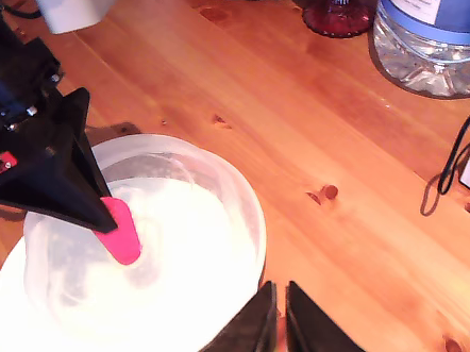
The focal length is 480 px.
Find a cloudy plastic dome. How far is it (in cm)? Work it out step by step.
Location: (186, 230)
Endpoints: (25, 279), (251, 189)
Size in the image = sqrt((251 - 25)^2 + (279 - 189)^2) = 243 px
Physical size ≈ 18.8 cm
Distance = focal length * physical size / size in the image = 480 * 18.8 / 243 = 37.1 cm
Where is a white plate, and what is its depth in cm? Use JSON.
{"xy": [44, 346], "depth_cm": 34.7}
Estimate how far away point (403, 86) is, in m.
0.53
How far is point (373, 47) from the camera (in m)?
0.57
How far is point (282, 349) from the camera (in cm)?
11.9
